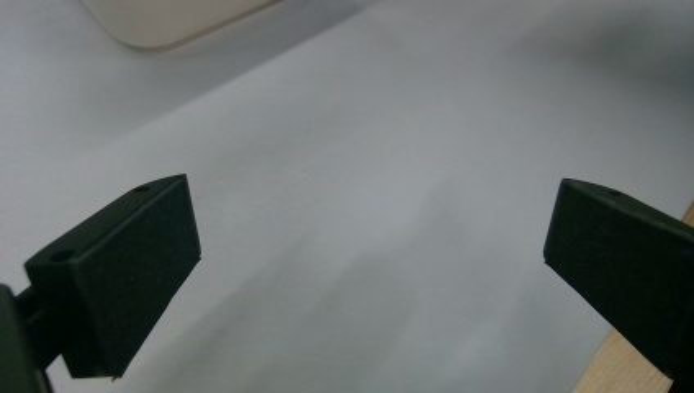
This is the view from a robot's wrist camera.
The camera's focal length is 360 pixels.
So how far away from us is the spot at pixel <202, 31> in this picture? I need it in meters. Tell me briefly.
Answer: Depth: 0.192 m.
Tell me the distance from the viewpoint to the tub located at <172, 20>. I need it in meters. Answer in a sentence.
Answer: The camera is 0.170 m from the tub located at <172, 20>.
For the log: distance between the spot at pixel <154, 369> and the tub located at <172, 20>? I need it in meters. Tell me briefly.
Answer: 0.153 m
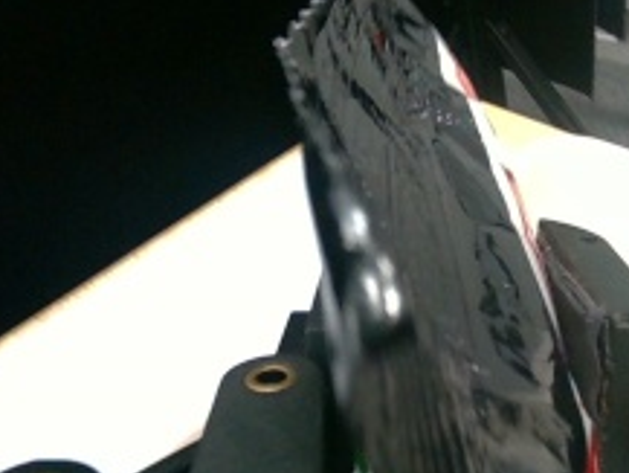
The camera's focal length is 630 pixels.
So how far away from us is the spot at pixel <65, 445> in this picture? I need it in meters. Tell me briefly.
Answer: Depth: 0.350 m.
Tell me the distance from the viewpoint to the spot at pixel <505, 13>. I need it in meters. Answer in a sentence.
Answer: The camera is 1.364 m from the spot at pixel <505, 13>.
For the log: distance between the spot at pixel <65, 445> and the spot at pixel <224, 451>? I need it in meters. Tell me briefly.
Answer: 0.323 m
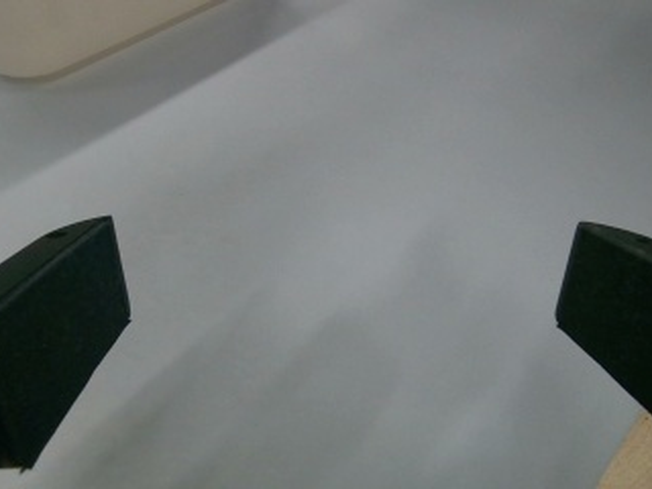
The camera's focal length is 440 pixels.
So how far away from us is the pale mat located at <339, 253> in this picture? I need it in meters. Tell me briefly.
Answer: Depth: 0.147 m.
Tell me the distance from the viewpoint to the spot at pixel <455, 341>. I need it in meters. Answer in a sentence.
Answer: The camera is 0.135 m from the spot at pixel <455, 341>.
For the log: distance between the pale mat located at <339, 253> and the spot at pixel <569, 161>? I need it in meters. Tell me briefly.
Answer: 0.105 m
